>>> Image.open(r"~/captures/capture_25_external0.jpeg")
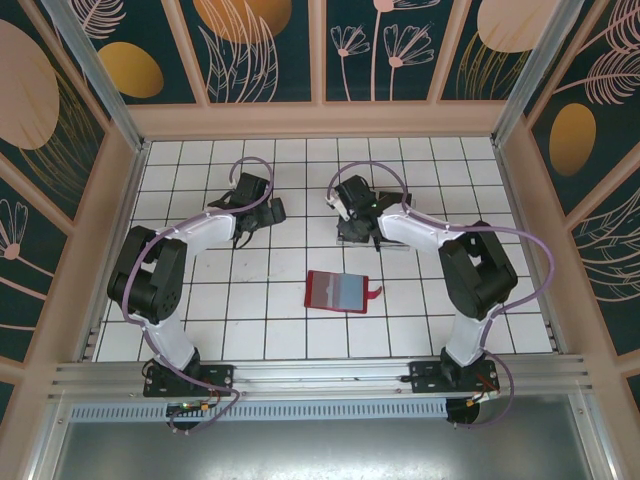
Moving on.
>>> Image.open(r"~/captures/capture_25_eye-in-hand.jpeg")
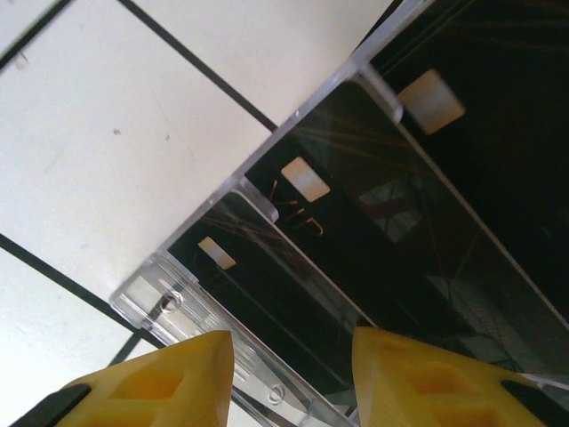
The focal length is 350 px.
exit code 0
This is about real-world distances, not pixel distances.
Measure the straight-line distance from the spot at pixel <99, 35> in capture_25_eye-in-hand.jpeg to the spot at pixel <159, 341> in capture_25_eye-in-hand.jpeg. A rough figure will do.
5 in.
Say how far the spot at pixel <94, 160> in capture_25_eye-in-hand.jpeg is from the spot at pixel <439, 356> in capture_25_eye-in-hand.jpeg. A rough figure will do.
5 in.
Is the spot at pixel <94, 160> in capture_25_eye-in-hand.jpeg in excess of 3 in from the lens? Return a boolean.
True
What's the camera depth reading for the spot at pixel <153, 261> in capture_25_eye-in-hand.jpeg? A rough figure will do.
6 in.
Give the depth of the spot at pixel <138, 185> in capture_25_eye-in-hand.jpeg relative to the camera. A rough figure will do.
5 in.
